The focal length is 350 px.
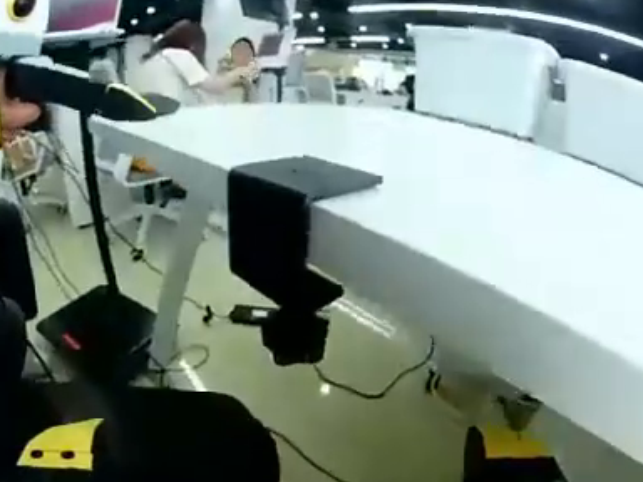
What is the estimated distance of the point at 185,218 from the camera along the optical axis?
746 millimetres

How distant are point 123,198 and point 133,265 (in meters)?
0.400

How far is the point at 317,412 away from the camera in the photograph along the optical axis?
88.6 cm

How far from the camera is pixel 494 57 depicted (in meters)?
0.762

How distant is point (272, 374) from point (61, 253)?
4.331 feet

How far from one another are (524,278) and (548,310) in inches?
0.64

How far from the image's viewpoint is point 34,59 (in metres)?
0.179

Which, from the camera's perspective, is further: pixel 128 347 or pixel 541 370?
pixel 128 347

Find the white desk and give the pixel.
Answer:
(612, 275)

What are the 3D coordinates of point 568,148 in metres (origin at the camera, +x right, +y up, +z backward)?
(0.630, 0.241, -0.719)

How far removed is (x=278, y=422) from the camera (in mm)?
841

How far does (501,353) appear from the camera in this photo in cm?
8.4

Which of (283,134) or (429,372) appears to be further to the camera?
(429,372)

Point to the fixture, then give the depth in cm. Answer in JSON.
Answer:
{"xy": [285, 233], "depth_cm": 13.6}

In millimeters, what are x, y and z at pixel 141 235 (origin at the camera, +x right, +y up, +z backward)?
(-863, 36, -1555)

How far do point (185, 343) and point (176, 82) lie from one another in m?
1.255

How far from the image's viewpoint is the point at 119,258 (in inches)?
57.54

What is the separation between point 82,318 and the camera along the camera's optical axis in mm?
939

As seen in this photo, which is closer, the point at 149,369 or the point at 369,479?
the point at 369,479
